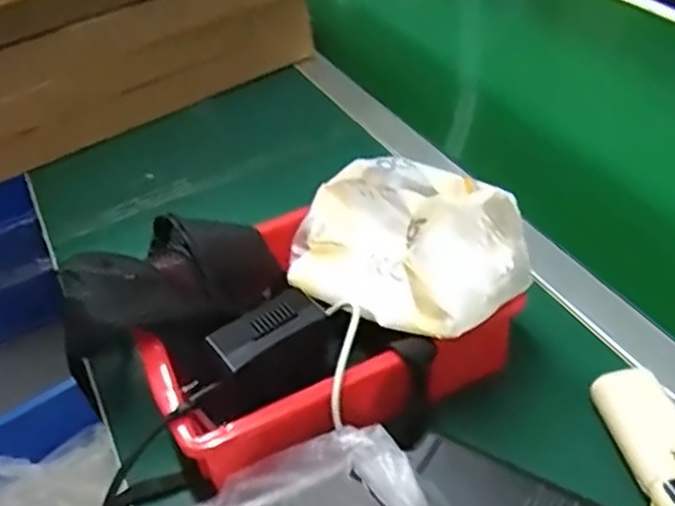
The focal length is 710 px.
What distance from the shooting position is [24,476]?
0.993m

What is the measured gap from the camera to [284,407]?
418 millimetres

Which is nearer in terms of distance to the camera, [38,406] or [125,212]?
[125,212]

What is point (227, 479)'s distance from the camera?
431mm

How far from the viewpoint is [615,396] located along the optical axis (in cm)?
46.3

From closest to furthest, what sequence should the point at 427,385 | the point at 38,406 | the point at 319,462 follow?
the point at 319,462
the point at 427,385
the point at 38,406

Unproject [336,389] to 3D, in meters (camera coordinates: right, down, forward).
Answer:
(-0.001, 0.081, 0.422)

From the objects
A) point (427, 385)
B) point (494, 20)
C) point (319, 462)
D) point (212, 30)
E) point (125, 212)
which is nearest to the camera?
point (319, 462)

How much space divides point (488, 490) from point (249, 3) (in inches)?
26.93

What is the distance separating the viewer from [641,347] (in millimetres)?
538

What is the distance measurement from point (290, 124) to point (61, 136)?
0.265m

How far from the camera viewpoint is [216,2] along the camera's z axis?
2.783 feet

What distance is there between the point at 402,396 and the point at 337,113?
0.440 metres

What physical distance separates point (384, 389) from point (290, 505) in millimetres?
90

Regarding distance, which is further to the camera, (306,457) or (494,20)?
(494,20)

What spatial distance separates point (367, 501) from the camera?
393mm

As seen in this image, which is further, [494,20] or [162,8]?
[494,20]

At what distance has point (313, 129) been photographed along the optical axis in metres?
0.809

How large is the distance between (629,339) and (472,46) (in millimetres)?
1081

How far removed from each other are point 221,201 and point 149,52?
20.5 cm

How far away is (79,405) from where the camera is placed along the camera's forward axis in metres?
1.127

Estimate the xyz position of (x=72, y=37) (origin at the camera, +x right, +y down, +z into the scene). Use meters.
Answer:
(-0.275, -0.225, 0.740)

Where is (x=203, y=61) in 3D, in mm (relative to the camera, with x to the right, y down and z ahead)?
(-164, -236, 874)
